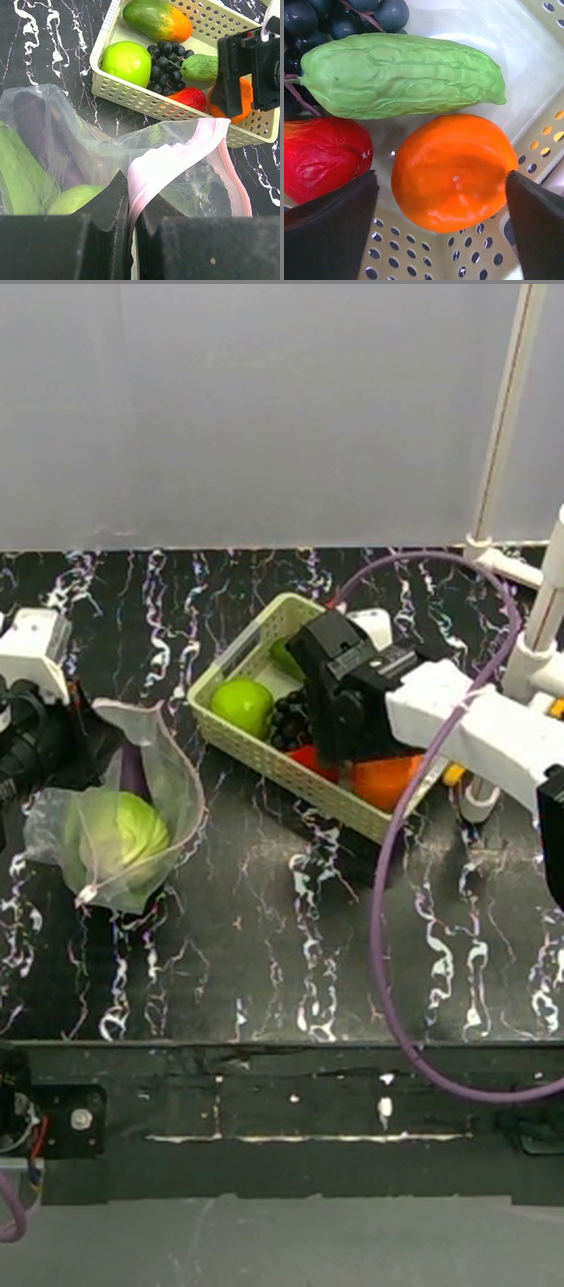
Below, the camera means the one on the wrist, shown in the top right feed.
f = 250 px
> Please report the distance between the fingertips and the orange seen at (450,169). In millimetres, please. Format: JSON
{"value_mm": 14}
